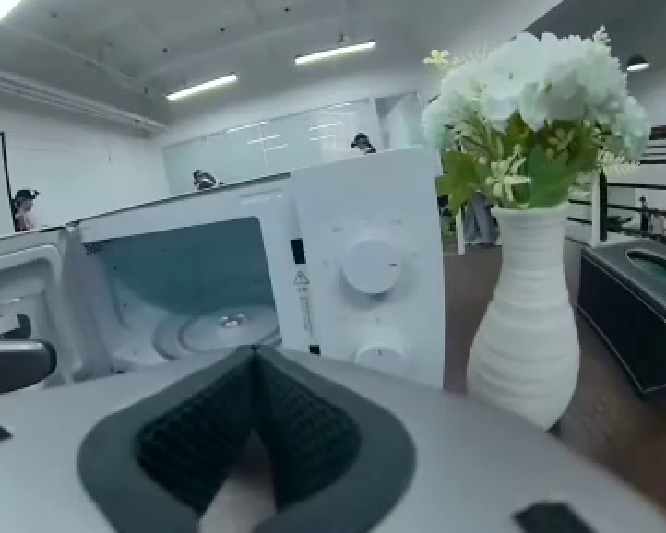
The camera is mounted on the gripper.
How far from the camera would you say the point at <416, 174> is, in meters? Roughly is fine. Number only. 0.18
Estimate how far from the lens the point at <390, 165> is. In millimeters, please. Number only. 176
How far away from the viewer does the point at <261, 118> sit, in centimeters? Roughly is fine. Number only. 464
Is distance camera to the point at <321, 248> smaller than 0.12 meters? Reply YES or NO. NO
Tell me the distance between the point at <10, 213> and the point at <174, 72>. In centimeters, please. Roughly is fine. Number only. 448
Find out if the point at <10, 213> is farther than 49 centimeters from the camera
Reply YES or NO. YES
